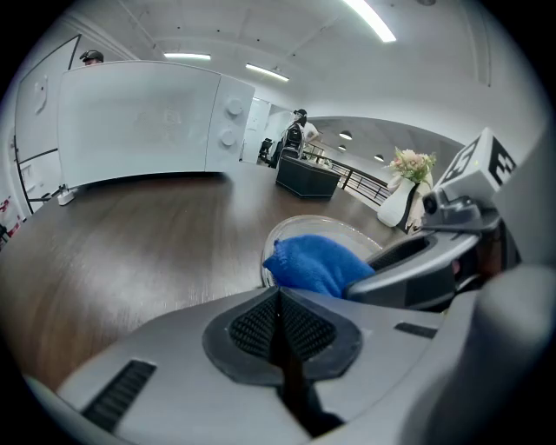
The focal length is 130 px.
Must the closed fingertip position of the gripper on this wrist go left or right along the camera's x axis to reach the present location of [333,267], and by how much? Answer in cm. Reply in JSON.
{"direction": "right", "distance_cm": 3.7}

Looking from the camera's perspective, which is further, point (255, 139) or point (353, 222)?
point (255, 139)

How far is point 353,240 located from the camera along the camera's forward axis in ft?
0.794

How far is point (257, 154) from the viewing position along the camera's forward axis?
15.637 feet

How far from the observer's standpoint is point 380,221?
1.546ft

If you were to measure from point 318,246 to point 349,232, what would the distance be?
7.16 inches

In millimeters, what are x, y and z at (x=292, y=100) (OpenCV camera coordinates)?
(574, -4544, 3834)

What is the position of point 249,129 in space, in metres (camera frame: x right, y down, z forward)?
(-0.966, -3.290, 4.068)

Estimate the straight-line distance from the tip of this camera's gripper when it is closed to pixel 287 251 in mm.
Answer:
28

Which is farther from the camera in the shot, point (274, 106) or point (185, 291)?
point (274, 106)

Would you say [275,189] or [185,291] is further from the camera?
[275,189]

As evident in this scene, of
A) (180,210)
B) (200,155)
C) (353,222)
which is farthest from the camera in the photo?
(353,222)

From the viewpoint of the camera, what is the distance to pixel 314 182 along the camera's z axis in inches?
14.86

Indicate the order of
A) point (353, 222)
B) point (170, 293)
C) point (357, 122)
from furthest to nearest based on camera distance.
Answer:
1. point (357, 122)
2. point (353, 222)
3. point (170, 293)

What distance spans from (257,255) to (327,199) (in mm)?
385

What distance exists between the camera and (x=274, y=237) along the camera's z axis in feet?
0.593

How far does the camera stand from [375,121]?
2.125m

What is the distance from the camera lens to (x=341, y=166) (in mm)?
2573

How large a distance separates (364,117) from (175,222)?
3.865 metres

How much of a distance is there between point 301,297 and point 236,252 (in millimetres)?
93

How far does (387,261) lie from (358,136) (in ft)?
16.563

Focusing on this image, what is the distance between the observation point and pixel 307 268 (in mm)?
96

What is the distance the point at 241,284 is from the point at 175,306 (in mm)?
62

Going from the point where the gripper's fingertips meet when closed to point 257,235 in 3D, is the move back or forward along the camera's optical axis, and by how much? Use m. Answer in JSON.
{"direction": "forward", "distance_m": 0.076}

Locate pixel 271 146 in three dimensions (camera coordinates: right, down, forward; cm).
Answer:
(-21.2, -296.3, 471.3)

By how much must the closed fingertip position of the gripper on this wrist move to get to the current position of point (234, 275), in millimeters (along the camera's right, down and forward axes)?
(-51, 1, 16)

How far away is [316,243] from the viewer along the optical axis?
120 mm
